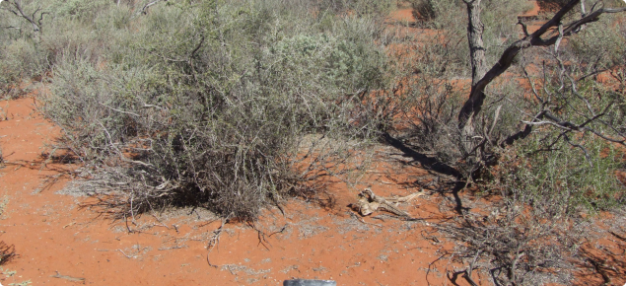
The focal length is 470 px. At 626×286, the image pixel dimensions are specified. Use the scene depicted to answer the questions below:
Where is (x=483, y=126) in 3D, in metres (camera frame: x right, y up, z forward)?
(2.02, 0.19, 5.50)

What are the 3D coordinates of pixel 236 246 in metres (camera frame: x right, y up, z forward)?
(-0.80, -1.08, 4.86)

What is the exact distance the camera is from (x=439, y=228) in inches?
201

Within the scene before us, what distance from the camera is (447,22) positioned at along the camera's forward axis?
866 centimetres

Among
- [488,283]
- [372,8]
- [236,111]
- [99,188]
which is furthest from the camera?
[372,8]

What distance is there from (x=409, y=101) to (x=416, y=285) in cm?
403

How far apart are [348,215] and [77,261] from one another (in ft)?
9.42

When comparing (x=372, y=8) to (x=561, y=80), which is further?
(x=372, y=8)

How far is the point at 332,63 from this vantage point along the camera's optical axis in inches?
298

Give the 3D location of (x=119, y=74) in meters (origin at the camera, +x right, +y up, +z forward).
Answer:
(-2.88, 1.02, 6.93)

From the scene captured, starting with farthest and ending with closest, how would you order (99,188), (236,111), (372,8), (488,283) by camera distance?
(372,8) > (99,188) > (236,111) > (488,283)

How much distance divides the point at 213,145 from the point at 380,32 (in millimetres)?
5995

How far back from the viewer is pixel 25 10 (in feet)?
42.1

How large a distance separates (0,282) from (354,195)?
3772mm

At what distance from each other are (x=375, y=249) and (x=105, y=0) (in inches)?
520

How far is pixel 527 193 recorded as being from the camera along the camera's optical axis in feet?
16.7

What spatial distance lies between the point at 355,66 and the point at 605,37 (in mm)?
5427

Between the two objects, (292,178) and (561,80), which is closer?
(561,80)

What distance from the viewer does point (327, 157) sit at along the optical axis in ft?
18.7

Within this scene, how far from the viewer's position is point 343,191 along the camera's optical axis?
5.98m

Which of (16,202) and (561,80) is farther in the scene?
(16,202)

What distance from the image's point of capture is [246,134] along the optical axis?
16.8ft

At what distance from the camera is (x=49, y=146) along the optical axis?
7.01m
